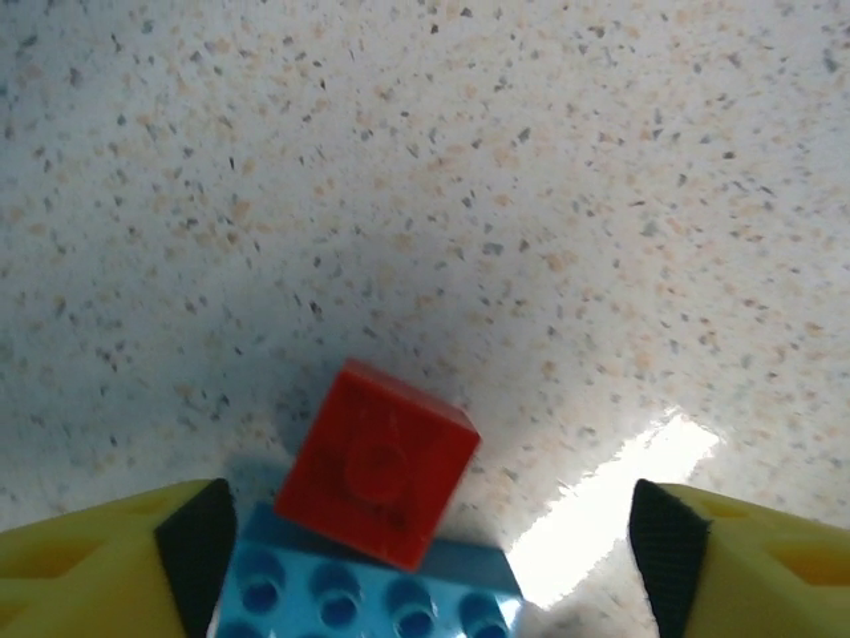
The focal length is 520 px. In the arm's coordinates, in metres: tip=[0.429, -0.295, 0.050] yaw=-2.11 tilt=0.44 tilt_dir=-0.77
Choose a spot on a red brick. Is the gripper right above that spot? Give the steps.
Red brick: pixel (379, 461)
Spot straight below the gripper: (426, 486)
Offset right in the picture ≈ -0.009 m
Offset up in the picture ≈ 0.005 m
Picture right, in the arm's axes = (cos(yaw), sin(yaw)) = (cos(-2.11), sin(-2.11)) = (-0.513, -0.858)
Picture up, in the arm's axes = (-sin(yaw), cos(yaw)) = (0.858, -0.513)
Move = offset right * picture right + offset up * picture up = -0.009 * (-0.513, -0.858) + 0.005 * (0.858, -0.513) = (0.009, 0.005) m
Target = tip + move = (0.429, -0.295) + (0.009, 0.005) = (0.438, -0.290) m
Length of the move = sqrt(0.009^2 + 0.005^2) = 0.010 m
Lined up (within 0.02 m)? 0.010 < 0.02, so yes
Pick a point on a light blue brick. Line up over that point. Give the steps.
Light blue brick: pixel (372, 592)
Spot straight below the gripper: (426, 486)
Offset right in the picture ≈ -0.011 m
Offset up in the picture ≈ -0.024 m
Picture right, in the arm's axes = (cos(yaw), sin(yaw)) = (cos(-2.11), sin(-2.11)) = (-0.513, -0.858)
Picture up, in the arm's axes = (-sin(yaw), cos(yaw)) = (0.858, -0.513)
Move = offset right * picture right + offset up * picture up = -0.011 * (-0.513, -0.858) + (-0.024) * (0.858, -0.513) = (-0.015, 0.022) m
Target = tip + move = (0.429, -0.295) + (-0.015, 0.022) = (0.414, -0.273) m
Length of the move = sqrt((-0.015)^2 + 0.022^2) = 0.027 m
Lined up to begin with (within 0.02 m)? 0.027 >= 0.02, so no
